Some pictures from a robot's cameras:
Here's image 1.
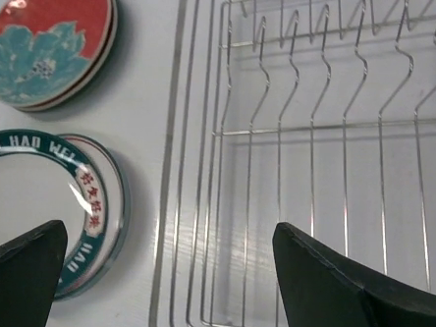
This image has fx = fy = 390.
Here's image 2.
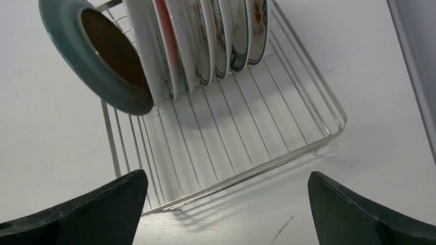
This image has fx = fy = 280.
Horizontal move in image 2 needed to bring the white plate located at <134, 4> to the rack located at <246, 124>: right.
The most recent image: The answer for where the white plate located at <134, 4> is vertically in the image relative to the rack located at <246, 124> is up.
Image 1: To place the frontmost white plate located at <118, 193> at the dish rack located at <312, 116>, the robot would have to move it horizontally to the right in the image.
